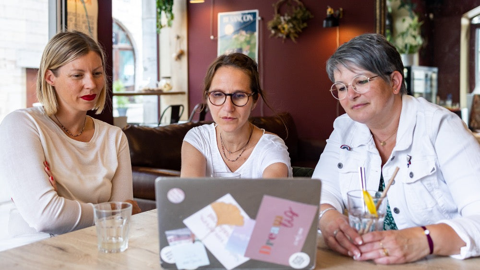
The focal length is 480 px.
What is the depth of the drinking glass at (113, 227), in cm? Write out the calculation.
Edges: (112, 201), (112, 253)
True size ≈ 13.0 cm
Size in the image = 253 - 201 = 52 px
Distance from the camera = focal length × true size / size in the image = 480 × 13.0 / 52 = 120.0 cm
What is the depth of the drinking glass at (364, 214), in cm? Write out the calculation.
Edges: (360, 190), (360, 234)
True size ≈ 11.3 cm
Size in the image = 234 - 190 = 44 px
Distance from the camera = focal length × true size / size in the image = 480 × 11.3 / 44 = 123.3 cm
